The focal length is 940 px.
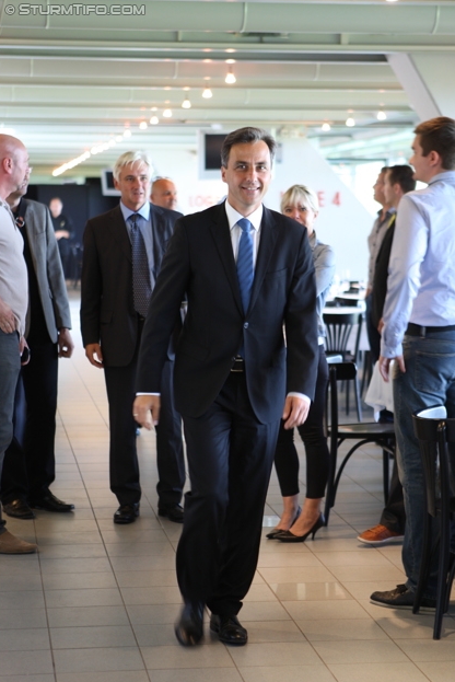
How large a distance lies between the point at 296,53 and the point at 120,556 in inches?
258

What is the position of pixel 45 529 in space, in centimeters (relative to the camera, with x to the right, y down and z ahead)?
(-92, 95, 477)

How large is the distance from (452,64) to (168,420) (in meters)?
5.44

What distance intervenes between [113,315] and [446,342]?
1941mm

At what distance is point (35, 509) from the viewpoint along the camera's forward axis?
5146 mm

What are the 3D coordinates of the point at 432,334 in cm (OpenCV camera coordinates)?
(78, -2, 357)

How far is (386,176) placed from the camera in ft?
22.1

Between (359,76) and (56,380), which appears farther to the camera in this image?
(359,76)

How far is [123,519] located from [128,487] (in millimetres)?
170

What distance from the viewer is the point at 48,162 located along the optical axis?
2979 centimetres

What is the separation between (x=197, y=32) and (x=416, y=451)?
19.4ft

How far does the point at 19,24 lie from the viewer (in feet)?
27.2

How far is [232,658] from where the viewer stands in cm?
320

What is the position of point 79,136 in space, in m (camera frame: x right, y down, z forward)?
(-3.16, -4.36, 20.16)

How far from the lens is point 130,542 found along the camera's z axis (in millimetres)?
4556

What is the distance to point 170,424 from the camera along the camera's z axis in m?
4.99

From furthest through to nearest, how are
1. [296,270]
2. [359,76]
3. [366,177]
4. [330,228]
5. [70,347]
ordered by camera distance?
[366,177] → [330,228] → [359,76] → [70,347] → [296,270]

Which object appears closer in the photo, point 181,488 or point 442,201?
point 442,201

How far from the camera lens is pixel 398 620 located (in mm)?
3592

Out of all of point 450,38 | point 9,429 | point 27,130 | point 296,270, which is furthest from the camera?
point 27,130

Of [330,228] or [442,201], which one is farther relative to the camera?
[330,228]

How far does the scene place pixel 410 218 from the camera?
11.6 ft

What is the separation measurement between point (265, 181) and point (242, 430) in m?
0.86
